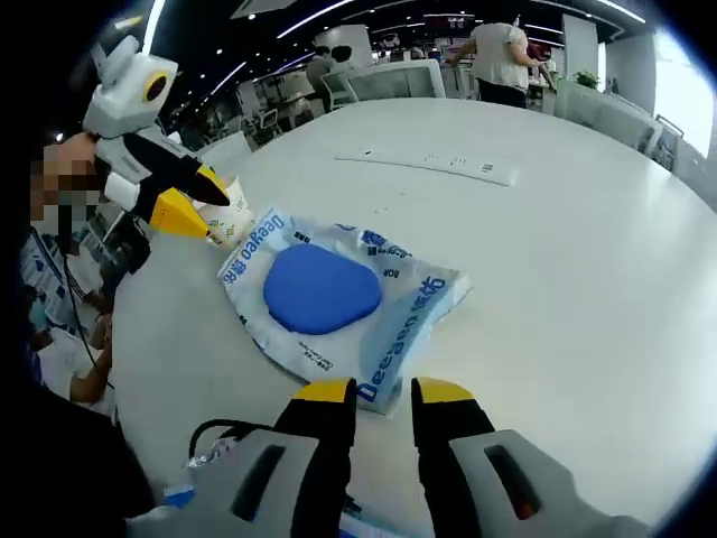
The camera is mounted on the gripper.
| the blue packet at 336,297 distance to camera | 17.7cm |
| estimated depth of the spot at 329,168 | 37.4cm |
| nearest pick (the spot at 379,173, the spot at 482,299) | the spot at 482,299 |
| depth at the spot at 380,84 | 80.1cm |
| depth to the spot at 438,371 | 14.1cm |
| depth at the spot at 552,327 | 13.8cm |
